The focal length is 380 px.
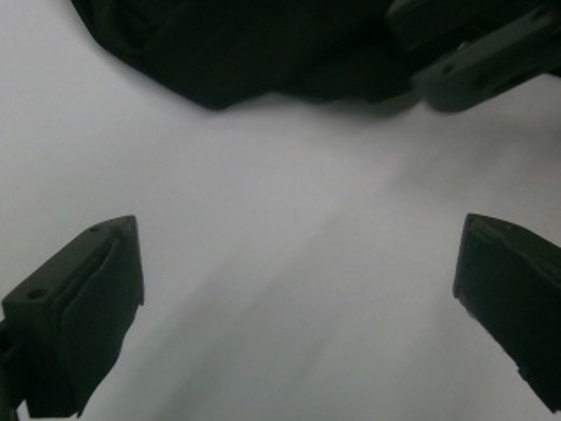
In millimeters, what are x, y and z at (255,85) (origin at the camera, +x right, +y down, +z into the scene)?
(-12, -58, 176)

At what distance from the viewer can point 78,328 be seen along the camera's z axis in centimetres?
6.5

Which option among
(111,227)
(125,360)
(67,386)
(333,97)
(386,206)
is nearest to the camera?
(67,386)

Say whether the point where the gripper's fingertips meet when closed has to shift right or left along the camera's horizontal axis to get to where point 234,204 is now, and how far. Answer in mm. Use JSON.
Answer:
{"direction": "left", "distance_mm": 22}

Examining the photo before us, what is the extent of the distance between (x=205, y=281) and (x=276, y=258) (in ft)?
0.089

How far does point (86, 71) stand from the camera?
18.0 centimetres

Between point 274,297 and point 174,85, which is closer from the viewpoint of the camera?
point 274,297

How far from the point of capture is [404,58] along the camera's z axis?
0.589 feet

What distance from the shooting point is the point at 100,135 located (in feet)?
0.533

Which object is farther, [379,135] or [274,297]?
[379,135]

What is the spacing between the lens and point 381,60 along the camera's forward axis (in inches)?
7.03

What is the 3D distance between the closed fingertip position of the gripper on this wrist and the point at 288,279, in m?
0.031

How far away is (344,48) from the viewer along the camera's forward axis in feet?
0.571

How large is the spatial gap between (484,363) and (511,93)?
0.464ft

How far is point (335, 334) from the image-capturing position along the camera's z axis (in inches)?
5.20

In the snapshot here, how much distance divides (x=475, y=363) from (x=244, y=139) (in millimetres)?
123

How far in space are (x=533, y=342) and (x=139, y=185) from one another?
13.6 centimetres

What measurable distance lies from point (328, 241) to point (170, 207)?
63 mm

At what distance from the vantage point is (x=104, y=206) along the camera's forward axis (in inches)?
5.76

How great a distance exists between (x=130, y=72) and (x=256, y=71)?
6.3cm

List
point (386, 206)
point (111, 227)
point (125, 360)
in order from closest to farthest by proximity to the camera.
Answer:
point (111, 227), point (125, 360), point (386, 206)

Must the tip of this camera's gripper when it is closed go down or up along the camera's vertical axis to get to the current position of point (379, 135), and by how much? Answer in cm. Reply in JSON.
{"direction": "up", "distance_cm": 4.2}

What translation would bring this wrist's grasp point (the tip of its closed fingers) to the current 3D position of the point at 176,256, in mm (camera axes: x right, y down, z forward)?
(-42, 10, 25)

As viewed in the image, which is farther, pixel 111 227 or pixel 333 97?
pixel 333 97

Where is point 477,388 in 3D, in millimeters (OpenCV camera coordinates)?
(65, 59, 128)

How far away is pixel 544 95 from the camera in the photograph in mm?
204

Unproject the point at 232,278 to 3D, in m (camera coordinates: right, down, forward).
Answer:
(-0.018, 0.024, 0.138)
